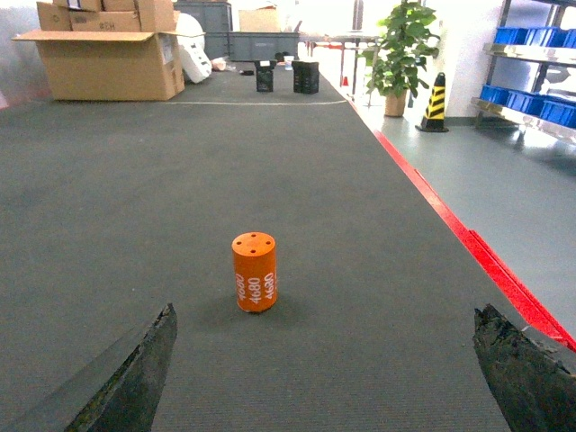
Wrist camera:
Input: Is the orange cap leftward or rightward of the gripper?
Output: My answer: left.
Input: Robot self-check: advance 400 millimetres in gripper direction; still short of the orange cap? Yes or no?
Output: No
